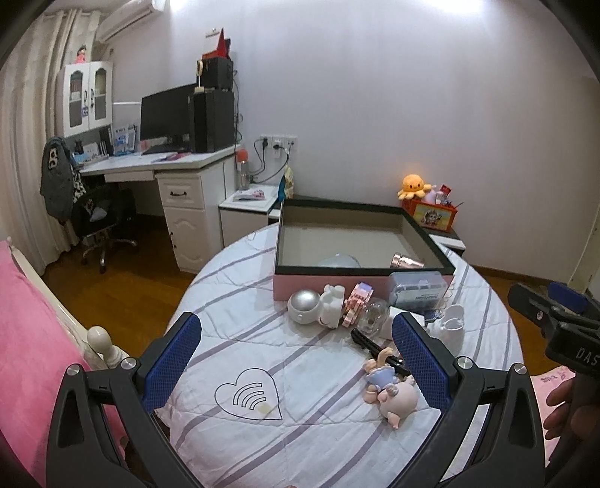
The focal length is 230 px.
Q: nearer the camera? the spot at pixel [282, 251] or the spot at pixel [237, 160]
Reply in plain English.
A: Between the spot at pixel [282, 251] and the spot at pixel [237, 160], the lens is nearest to the spot at pixel [282, 251].
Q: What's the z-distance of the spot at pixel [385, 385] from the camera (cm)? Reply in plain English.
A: The picture puts the spot at pixel [385, 385] at a depth of 18.8 cm.
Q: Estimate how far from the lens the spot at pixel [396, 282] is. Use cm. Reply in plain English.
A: The spot at pixel [396, 282] lies at roughly 27.5 cm from the camera.
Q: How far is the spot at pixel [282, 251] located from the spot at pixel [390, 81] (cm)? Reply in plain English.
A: distance from the spot at pixel [282, 251] to the spot at pixel [390, 81] is roughly 131.4 cm
